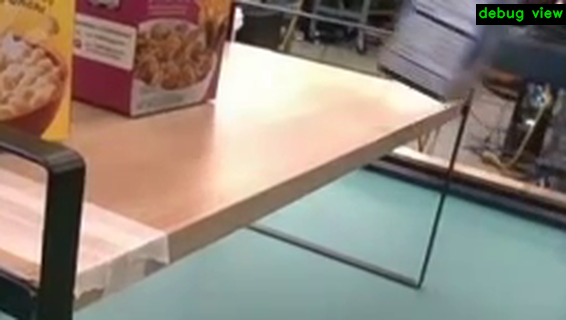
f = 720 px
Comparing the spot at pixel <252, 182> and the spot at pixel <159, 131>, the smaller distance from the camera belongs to the spot at pixel <252, 182>.
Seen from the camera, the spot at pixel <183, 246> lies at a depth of 22 centimeters.
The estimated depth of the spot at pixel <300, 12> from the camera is 463 centimeters.
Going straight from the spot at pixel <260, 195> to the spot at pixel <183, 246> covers 5 centimeters.
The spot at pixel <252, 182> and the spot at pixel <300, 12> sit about 447 centimeters from each other.
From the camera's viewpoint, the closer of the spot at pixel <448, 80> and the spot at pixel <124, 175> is the spot at pixel <124, 175>.
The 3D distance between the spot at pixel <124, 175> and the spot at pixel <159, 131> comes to 6 centimeters.
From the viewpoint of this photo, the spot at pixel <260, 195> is 26 centimeters away.
